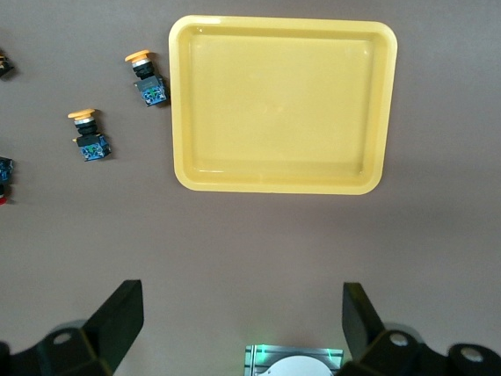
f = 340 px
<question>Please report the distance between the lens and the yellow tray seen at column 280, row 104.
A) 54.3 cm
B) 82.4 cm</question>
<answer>A) 54.3 cm</answer>
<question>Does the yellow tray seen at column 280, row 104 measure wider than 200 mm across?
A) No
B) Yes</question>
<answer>B) Yes</answer>
